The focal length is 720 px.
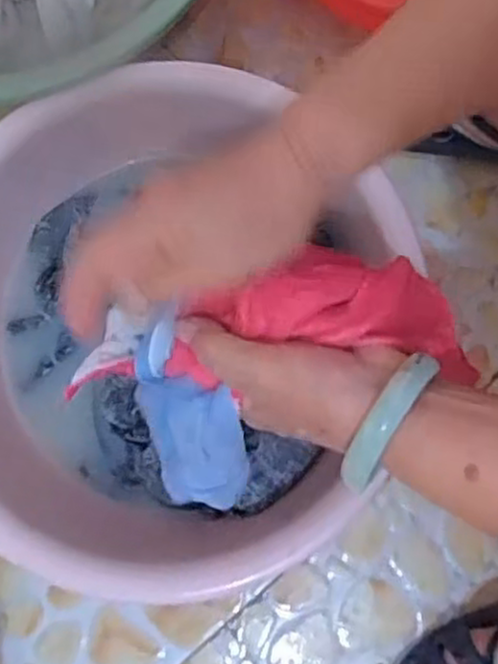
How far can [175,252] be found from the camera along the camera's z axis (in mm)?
338

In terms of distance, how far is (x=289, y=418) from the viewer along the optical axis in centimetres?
38.0

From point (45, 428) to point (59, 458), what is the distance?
1.19 inches

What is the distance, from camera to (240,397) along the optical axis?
1.295 feet

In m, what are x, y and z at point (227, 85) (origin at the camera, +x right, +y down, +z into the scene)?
(-0.017, -0.206, 0.568)

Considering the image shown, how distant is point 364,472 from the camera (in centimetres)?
36.6

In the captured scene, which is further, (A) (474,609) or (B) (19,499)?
(A) (474,609)

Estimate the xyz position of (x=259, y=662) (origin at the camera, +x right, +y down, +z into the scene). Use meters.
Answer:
(0.009, 0.273, 0.677)

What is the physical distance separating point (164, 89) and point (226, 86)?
5.2 cm

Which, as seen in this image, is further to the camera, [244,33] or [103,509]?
[244,33]

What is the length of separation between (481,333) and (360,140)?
409 millimetres

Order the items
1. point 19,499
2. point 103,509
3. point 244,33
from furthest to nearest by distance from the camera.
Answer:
point 244,33
point 103,509
point 19,499

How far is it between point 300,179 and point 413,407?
122mm

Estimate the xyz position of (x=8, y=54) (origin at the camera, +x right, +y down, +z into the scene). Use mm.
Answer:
(-215, -248, 601)

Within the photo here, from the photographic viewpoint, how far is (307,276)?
0.39 metres

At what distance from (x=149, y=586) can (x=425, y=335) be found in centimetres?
26.4

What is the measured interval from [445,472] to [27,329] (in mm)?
432

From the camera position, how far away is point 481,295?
69.6 centimetres

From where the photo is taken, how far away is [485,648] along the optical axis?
24.69 inches

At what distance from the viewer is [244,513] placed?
0.60 m

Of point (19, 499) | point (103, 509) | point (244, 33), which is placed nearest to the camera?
point (19, 499)

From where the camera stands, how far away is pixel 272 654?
0.68 m
